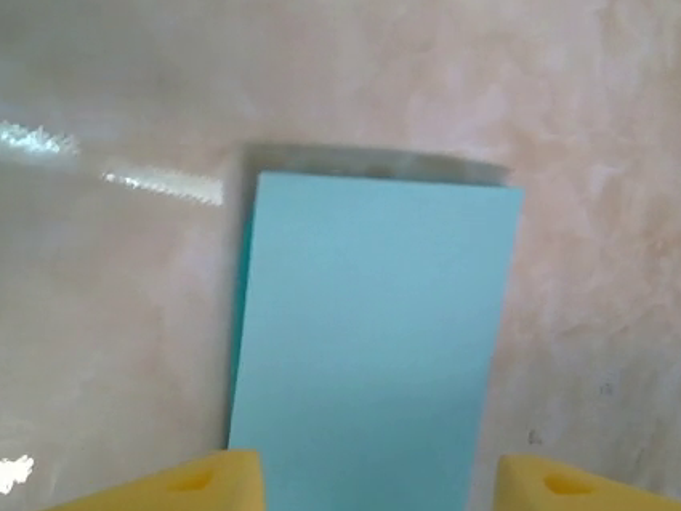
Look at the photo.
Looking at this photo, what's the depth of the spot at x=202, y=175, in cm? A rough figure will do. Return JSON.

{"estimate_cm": 14}

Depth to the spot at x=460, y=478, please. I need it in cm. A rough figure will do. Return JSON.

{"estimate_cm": 21}

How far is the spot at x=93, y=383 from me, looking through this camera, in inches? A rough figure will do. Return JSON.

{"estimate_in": 5}

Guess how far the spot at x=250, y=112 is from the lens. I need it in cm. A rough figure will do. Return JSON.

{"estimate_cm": 14}

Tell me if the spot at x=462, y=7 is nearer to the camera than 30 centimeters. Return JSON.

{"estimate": true}

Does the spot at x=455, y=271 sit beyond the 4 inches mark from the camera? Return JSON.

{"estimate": true}

